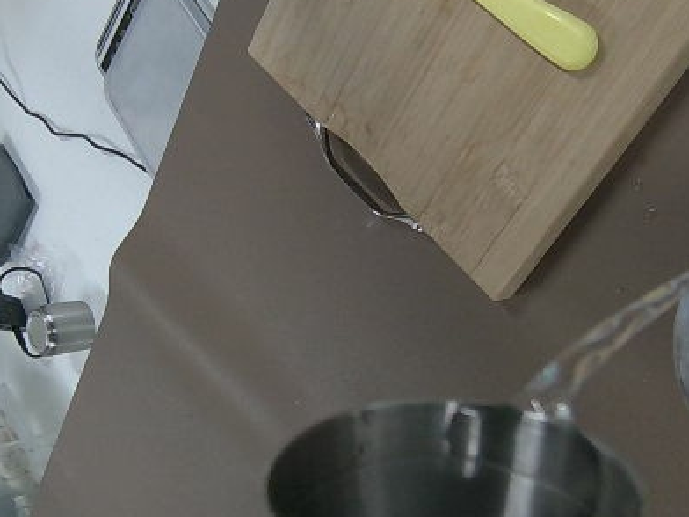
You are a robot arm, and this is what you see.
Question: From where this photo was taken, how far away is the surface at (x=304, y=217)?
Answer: approximately 532mm

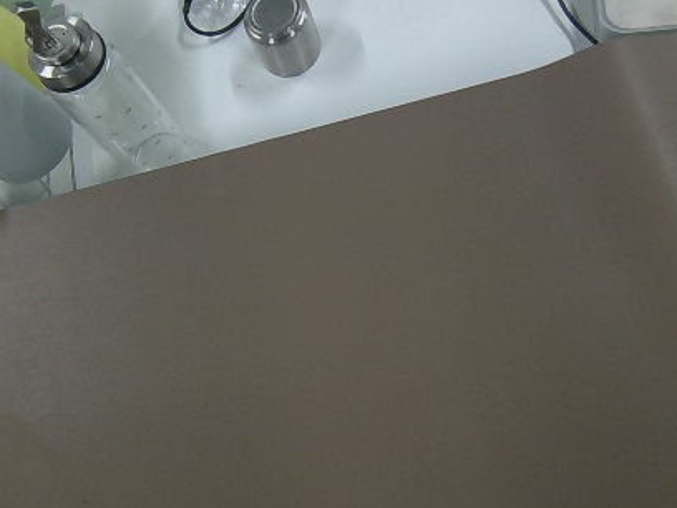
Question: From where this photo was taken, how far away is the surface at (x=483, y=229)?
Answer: approximately 500mm

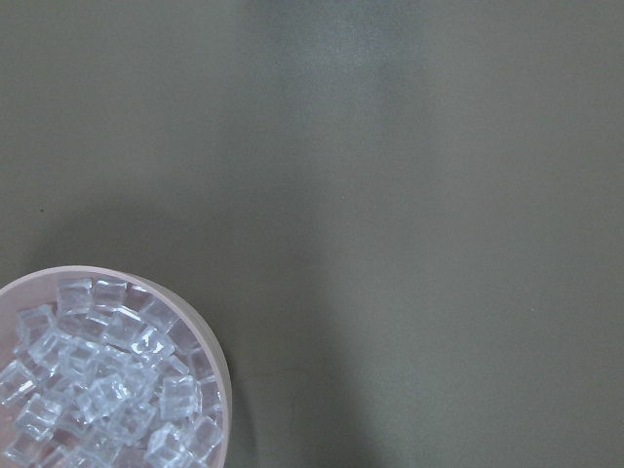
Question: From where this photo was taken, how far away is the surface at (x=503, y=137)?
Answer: approximately 362mm

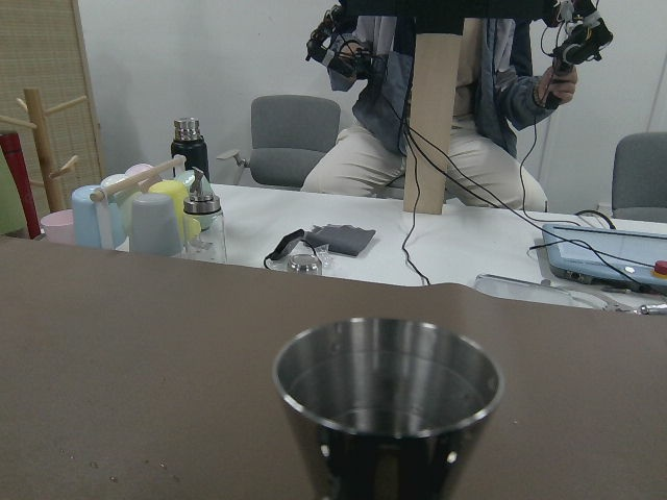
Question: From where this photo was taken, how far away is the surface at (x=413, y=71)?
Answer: approximately 1057mm

